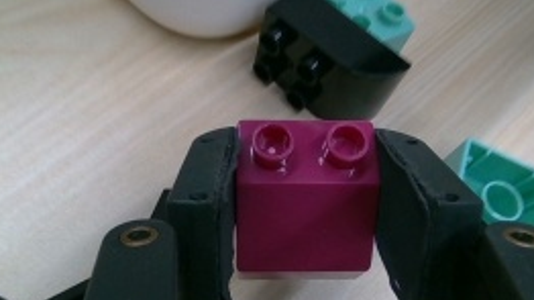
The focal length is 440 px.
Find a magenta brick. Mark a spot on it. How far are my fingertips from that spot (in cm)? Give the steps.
Where the fingertips would meet: pixel (306, 174), depth ≈ 11.4 cm
Magenta brick: pixel (304, 205), depth ≈ 9.3 cm
Ahead = object depth - fingertip depth = 9.3 - 11.4 = -2.1 cm
Right of the fingertips ≈ -0.2 cm
Down from the fingertips ≈ 0.5 cm
Straight-line distance = sqrt(ahead^2 + right^2 + down^2) = sqrt((-2.1)^2 + (-0.2)^2 + 0.5^2) = 2.2 cm
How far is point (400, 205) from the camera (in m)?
0.082
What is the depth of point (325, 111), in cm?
16.0
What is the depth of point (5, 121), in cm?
14.6
